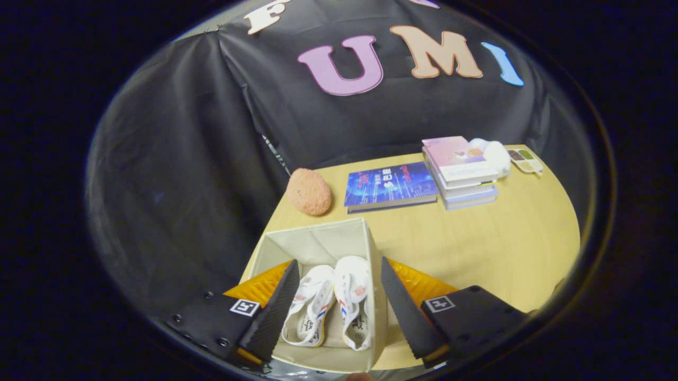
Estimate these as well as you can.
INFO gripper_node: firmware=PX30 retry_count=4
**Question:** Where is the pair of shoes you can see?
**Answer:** The shoes are inside the open storage box.

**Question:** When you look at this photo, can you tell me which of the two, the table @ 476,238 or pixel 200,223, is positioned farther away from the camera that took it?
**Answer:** pixel 200,223

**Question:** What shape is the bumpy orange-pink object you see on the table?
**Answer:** It is rounded, roughly like an egg.

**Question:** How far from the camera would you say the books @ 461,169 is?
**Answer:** 14.5 inches

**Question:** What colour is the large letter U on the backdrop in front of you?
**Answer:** Light purple

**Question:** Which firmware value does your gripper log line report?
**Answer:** The log line reports the firmware as PX30.

